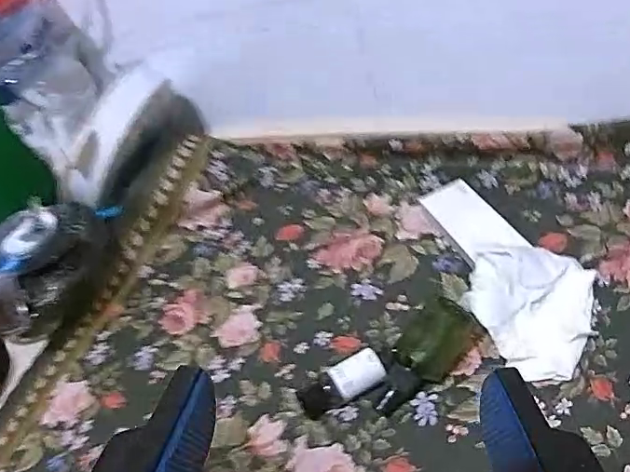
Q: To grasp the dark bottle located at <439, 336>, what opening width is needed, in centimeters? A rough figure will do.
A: 4 centimeters
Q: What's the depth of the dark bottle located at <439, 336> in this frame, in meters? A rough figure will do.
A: 0.39 meters
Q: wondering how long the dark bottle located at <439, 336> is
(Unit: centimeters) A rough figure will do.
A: 9 centimeters
